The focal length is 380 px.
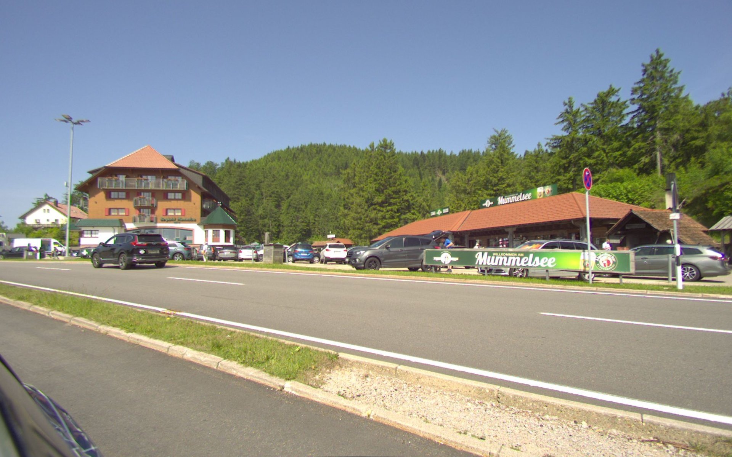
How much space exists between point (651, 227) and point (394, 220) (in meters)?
45.0

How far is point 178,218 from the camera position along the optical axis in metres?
68.1

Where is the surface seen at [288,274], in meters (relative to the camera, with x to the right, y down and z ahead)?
(-2.75, 1.76, 14.46)

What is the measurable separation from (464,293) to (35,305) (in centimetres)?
900

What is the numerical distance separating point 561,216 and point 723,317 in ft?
78.2

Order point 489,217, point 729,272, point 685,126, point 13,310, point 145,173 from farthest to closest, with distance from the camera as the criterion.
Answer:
point 145,173, point 685,126, point 489,217, point 729,272, point 13,310

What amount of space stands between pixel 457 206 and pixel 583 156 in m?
22.2

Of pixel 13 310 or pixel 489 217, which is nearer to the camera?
pixel 13 310

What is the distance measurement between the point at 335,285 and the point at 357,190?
63893 millimetres

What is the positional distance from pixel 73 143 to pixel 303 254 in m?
19.7

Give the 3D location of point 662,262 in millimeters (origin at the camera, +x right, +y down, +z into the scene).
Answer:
(11915, 1366, 15020)

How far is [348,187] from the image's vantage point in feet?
260

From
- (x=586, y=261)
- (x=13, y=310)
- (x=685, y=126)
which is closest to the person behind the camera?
(x=13, y=310)

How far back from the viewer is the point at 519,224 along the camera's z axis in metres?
31.3

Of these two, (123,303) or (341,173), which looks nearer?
(123,303)

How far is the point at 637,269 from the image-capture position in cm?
979

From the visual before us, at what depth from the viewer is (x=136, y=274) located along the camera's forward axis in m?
15.1

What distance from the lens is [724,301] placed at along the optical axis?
24.8ft

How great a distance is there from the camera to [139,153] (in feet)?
222

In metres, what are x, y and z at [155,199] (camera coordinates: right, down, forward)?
(-36.35, -4.81, 67.61)

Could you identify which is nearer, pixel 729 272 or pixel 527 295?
pixel 527 295

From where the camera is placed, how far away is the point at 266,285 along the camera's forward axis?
11.1m

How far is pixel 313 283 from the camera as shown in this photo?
11501 millimetres
